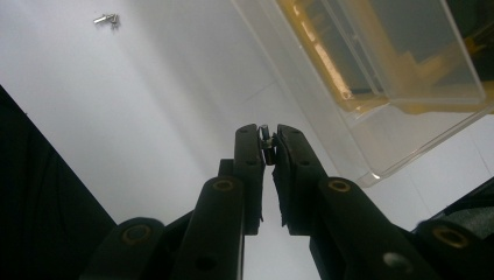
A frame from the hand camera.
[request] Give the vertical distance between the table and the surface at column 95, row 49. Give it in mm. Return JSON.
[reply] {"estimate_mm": 0}
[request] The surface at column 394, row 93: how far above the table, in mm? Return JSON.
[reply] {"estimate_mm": 120}
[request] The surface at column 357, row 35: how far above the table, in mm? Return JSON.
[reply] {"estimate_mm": 117}
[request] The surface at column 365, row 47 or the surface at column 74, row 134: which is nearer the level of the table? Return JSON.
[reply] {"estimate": "surface at column 74, row 134"}
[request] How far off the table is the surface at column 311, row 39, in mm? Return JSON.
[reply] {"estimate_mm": 25}
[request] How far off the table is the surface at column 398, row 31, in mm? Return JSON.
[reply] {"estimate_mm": 123}
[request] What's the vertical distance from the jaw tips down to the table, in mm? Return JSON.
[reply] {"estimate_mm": 198}
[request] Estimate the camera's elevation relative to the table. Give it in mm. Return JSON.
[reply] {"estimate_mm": 307}
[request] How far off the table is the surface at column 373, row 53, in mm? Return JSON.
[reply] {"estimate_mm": 119}
